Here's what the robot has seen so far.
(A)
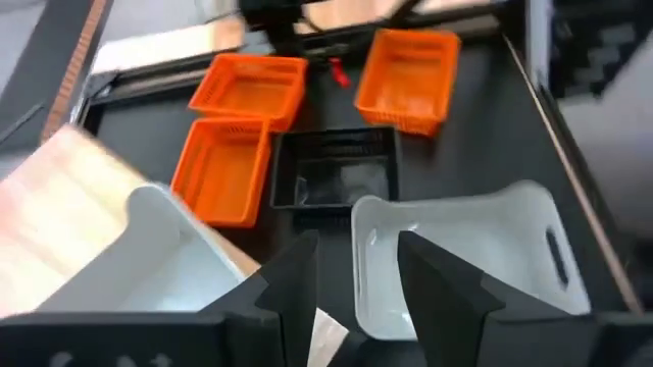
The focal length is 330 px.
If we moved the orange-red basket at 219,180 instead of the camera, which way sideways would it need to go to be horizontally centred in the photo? Right
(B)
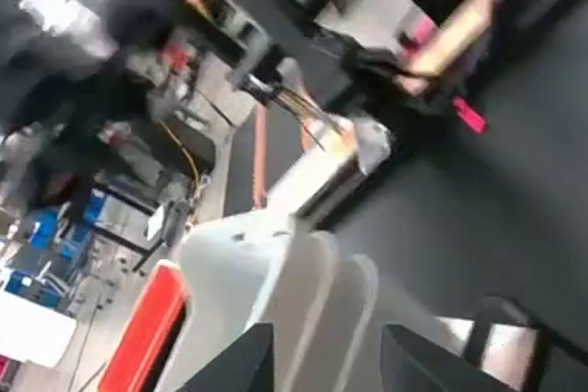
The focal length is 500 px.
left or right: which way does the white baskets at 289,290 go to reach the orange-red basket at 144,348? Left
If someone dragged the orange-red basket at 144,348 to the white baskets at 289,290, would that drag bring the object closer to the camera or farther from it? Closer
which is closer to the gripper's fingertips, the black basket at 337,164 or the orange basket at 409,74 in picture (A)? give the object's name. The black basket
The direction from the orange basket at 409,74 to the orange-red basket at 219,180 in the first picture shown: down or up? Down
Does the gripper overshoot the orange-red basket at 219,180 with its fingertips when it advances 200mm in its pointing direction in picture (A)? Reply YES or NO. NO
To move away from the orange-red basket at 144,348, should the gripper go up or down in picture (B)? Up
